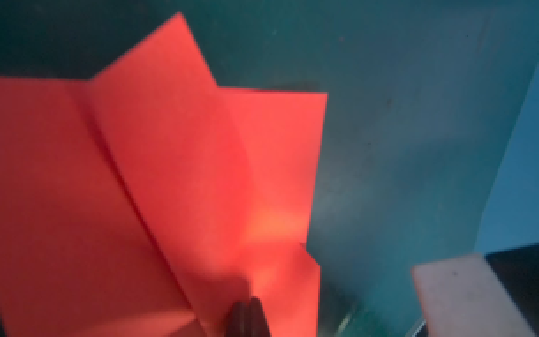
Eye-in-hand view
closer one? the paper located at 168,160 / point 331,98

paper located at 168,160

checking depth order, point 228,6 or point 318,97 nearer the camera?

point 228,6

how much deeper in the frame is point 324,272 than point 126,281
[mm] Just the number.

74

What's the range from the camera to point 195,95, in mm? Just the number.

60

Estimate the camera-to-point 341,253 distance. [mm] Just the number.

144

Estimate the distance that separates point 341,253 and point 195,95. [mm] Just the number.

121

